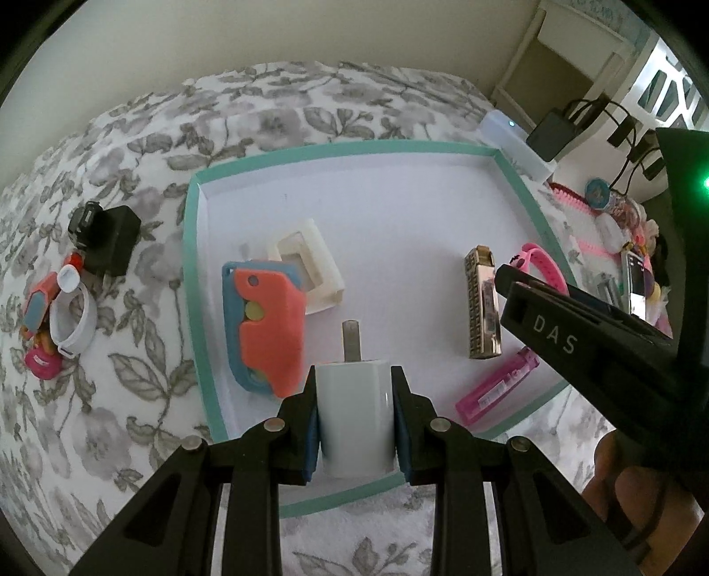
Prompt: depth of point 388,112 relative to point 337,145, how much more
Answer in cm.
Response: Roughly 6.8 cm.

Prompt: Looking at this photo, what's the depth of point 309,107? Answer in cm.
Response: Estimated at 22.9 cm.

Prompt: Assess if point 176,230 is at a larger distance from the camera than point 191,116. (yes/no)
Response: no

Prompt: Depth estimate for point 510,313, please. Answer in cm.
Response: Approximately 9.6 cm.

Prompt: Tell me the distance from the camera to point 288,428. Answer in cm.
Response: I'd say 7.8 cm.

